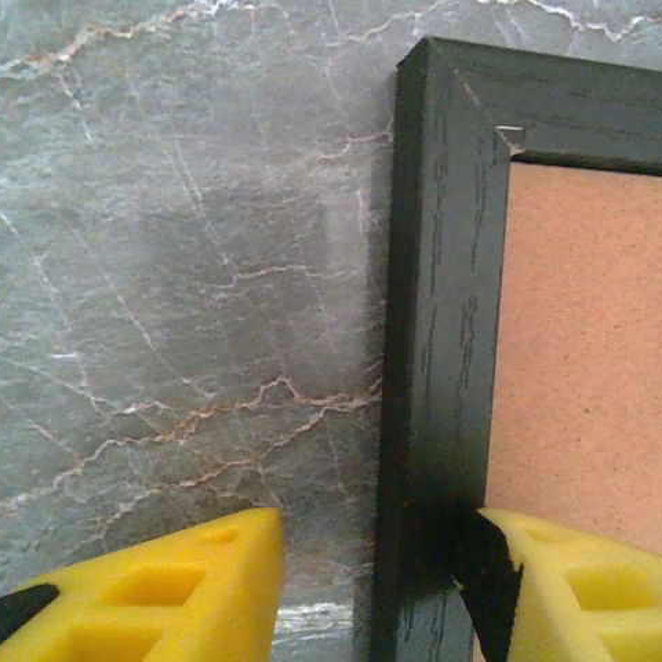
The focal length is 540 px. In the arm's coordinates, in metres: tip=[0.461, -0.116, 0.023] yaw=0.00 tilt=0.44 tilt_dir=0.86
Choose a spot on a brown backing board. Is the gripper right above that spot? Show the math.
Brown backing board: at (659, 399)
Spot straight below the gripper: (379, 528)
Gap right in the picture ~ 0.060 m
Gap up in the picture ~ 0.018 m
Picture right, in the arm's axes = (cos(yaw), sin(yaw)) = (cos(0.00), sin(0.00)) = (1.000, 0.000)
Picture up, in the arm's axes = (-sin(yaw), cos(yaw)) = (0.000, 1.000)
Move = gap right * picture right + gap up * picture up = 0.060 * (1.000, 0.000) + 0.018 * (0.000, 1.000) = (0.060, 0.018) m
New position = tip + move = (0.461, -0.116) + (0.060, 0.018) = (0.521, -0.098) m
Distance to move = sqrt(0.060**2 + 0.018**2) = 0.063 m
Lined up (within 0.02 m)? 0.063 >= 0.02, so no
